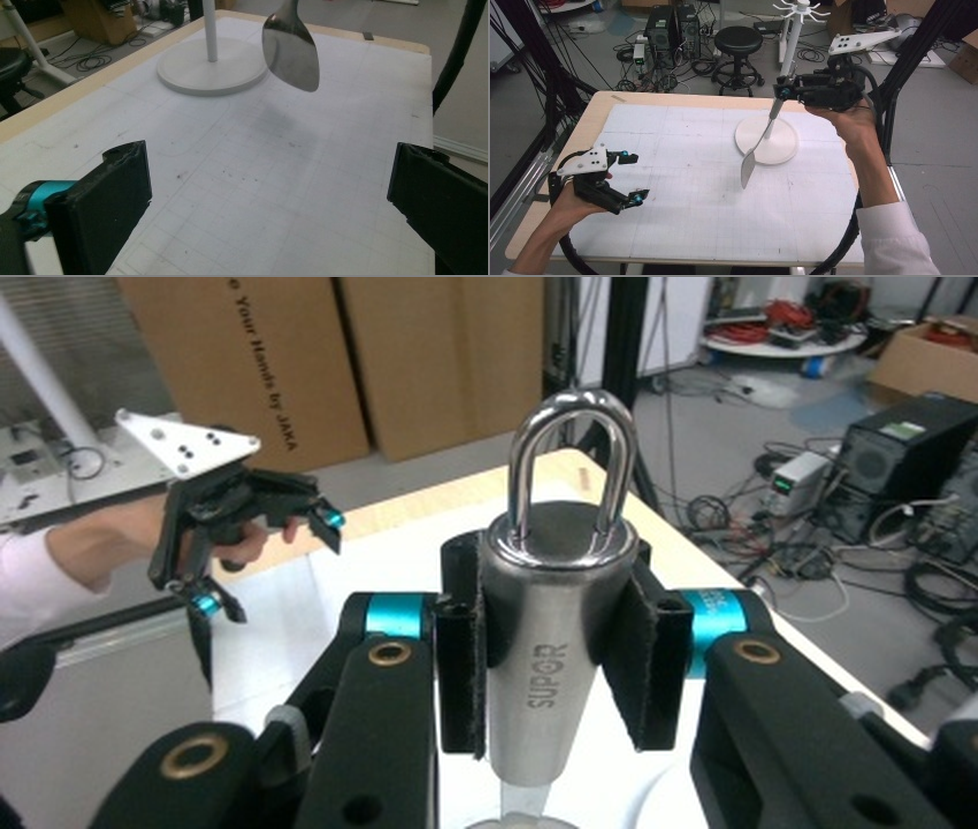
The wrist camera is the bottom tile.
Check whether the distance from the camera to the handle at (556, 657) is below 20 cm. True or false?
True
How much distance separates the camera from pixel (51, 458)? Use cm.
About 190.7 cm
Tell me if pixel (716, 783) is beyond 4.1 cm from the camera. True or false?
True
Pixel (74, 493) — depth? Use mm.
About 1818 mm
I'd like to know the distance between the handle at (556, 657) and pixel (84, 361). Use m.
About 2.696 m
